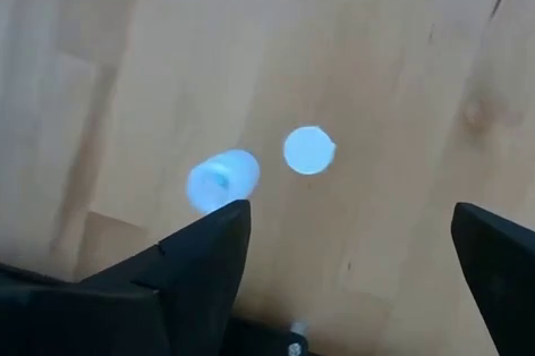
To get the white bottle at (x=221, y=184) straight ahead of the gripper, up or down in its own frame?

down

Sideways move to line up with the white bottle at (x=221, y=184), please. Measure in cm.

6 to the left

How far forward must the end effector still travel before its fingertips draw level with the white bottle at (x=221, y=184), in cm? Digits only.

9

